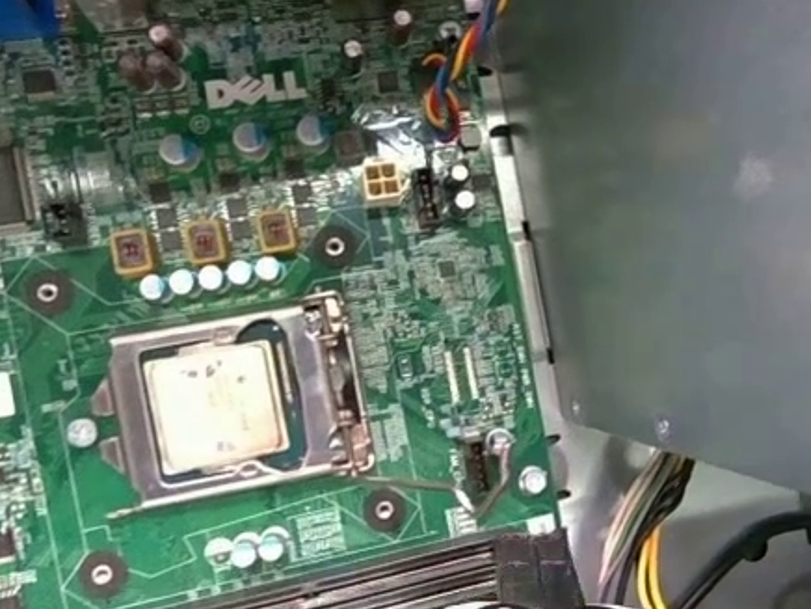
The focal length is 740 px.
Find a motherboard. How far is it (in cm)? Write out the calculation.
Position in the image: (220, 351)
Edges: (146, 23), (231, 592)
Apparent size = sqrt((231 - 146)^2 + (592 - 23)^2) = 575 px
Physical size: about 15.7 cm
Depth = focal length * physical size / apparent size = 740 * 15.7 / 575 = 20.2 cm
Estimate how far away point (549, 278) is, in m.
0.221
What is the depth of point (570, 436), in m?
0.231
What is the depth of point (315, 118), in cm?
20.1
